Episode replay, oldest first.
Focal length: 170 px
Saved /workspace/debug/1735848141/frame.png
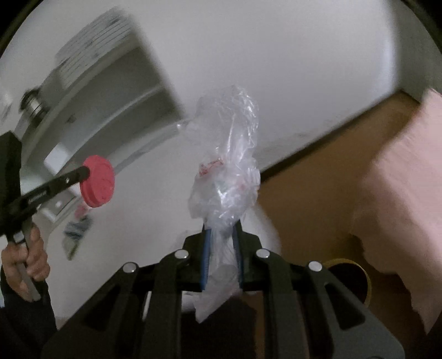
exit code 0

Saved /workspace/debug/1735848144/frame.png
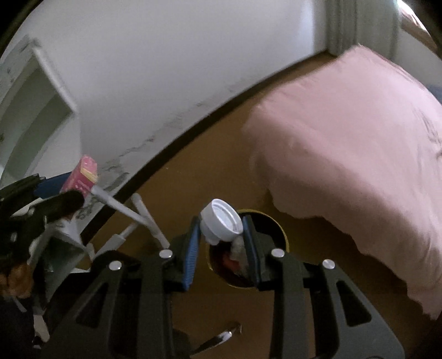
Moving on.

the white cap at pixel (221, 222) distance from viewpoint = 10 centimetres
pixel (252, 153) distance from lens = 53 centimetres
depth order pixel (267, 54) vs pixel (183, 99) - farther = Pixel (267, 54)
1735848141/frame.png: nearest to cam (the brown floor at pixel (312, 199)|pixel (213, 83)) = Pixel (213, 83)
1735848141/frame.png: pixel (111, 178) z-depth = 23 centimetres
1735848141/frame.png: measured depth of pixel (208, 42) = 47 centimetres
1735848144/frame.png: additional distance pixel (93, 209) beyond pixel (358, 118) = 38 centimetres
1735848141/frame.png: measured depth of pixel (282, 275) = 6 centimetres
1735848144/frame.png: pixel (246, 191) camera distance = 80 centimetres
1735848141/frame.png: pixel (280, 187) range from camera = 95 centimetres
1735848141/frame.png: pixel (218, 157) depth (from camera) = 12 centimetres
